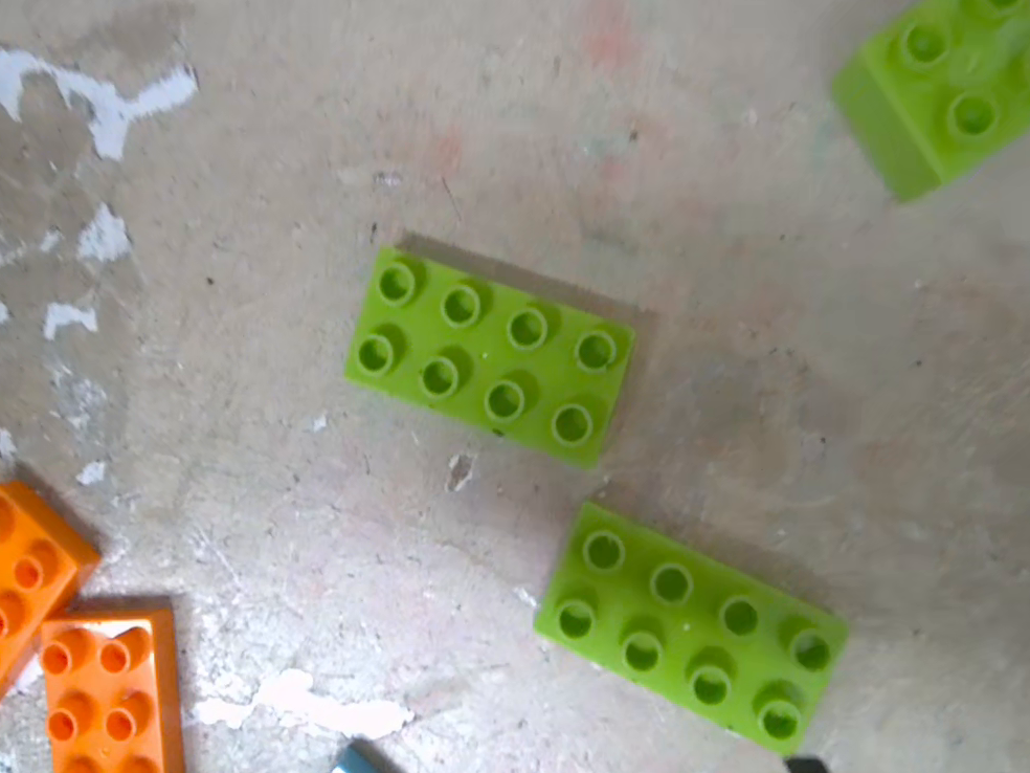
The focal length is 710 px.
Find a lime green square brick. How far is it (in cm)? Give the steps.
Location: (959, 70)
Endpoints: (909, 9), (1003, 147)
Size in pixels = sqrt((1003 - 909)^2 + (147 - 9)^2) = 167 px
Actual size ≈ 3.2 cm
Distance from the camera = focal length * actual size / size in pixels = 710 * 3.2 / 167 = 13.6 cm
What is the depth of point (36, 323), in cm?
19.2
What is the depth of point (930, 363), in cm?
16.1
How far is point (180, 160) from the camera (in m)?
0.18
